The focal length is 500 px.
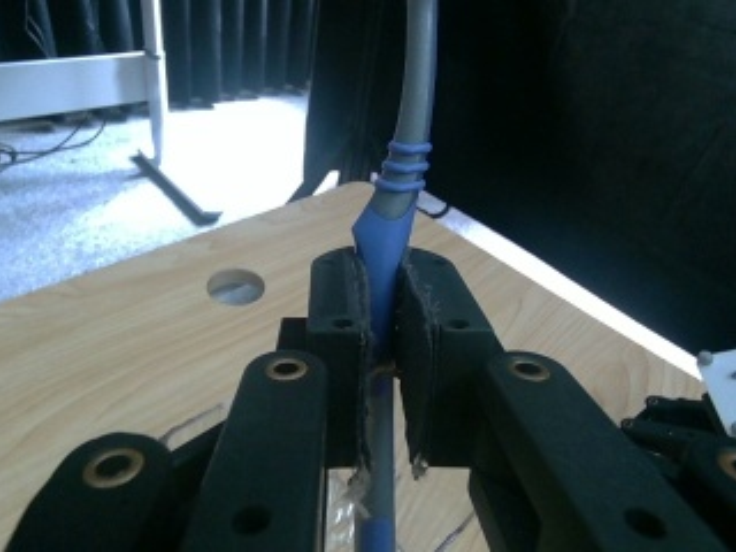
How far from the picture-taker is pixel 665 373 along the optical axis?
17.45 inches

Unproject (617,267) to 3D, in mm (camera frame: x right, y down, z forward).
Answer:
(612, -20, 1277)

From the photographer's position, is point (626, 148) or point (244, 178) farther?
point (244, 178)

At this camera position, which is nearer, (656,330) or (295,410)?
(295,410)

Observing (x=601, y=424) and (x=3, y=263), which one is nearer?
(x=601, y=424)

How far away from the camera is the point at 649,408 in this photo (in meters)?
0.326

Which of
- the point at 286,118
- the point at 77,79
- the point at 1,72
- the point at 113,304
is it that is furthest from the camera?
the point at 286,118

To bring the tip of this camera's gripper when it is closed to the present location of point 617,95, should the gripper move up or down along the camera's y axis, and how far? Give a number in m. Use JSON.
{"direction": "up", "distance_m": 0.411}

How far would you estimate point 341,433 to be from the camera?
83 millimetres

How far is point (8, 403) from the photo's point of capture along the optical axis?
29.8 centimetres

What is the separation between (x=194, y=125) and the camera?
80.50 inches

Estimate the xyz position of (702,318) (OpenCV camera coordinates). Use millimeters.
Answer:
(755, 97, 1184)

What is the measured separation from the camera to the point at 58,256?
4.070 ft

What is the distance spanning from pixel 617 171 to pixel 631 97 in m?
0.163

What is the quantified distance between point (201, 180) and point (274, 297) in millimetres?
1408

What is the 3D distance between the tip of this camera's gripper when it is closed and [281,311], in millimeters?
309

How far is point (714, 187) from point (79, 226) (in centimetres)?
155.6

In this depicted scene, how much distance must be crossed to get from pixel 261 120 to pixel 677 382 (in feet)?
6.799

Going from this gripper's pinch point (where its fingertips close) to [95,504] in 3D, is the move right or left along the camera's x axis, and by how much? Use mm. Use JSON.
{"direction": "left", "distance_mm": 29}

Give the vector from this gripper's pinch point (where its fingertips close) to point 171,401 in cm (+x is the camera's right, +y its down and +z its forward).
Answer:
(-13.3, 7.6, 21.0)

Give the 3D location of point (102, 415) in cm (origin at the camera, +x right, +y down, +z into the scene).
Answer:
(-17.0, 8.9, 30.6)

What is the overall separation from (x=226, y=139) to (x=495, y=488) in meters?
2.094

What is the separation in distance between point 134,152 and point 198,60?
69.1 centimetres

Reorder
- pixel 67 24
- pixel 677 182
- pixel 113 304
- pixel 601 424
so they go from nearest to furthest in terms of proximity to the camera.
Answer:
pixel 601 424, pixel 113 304, pixel 677 182, pixel 67 24

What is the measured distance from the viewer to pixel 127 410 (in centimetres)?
31.2

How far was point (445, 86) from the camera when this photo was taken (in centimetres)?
144.6

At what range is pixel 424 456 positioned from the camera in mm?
84
